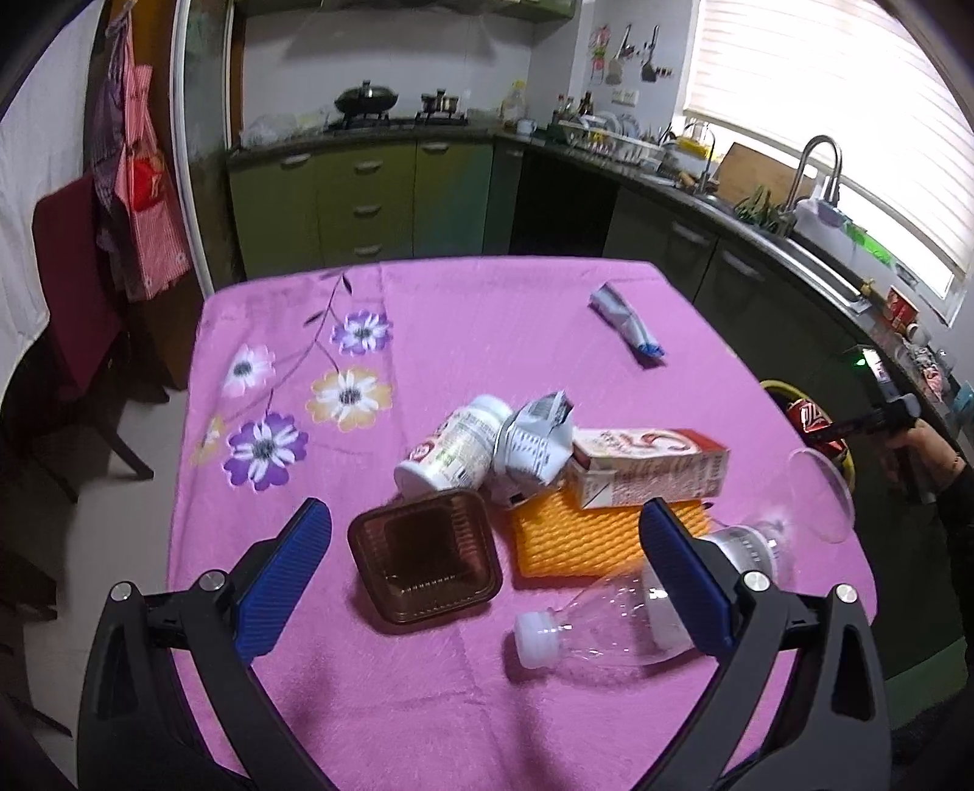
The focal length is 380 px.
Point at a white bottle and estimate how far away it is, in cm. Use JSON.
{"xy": [455, 457], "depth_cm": 21.6}
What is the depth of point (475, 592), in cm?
18.8
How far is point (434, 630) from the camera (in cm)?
18.1
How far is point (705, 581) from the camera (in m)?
0.068
